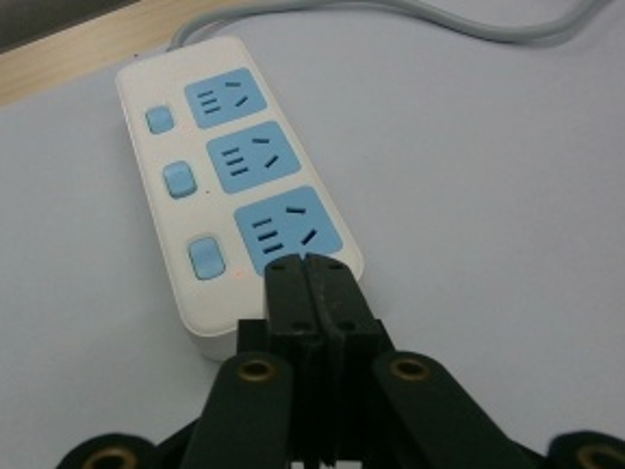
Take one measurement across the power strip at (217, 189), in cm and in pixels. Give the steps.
Actual size ~ 7.0 cm
Endpoints: (157, 222), (300, 145)
Size in the image = sqrt((300 - 157)**2 + (222 - 145)**2) = 162 px
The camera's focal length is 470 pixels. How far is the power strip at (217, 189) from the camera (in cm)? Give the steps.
Distance = focal length * actual size / size in the image = 470 * 7.0 / 162 = 20.3 cm
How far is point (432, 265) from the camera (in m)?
0.201
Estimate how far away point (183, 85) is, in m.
0.234
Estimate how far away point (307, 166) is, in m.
0.199
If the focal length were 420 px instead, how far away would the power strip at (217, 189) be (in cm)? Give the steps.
Distance = focal length * actual size / size in the image = 420 * 7.0 / 162 = 18.1 cm
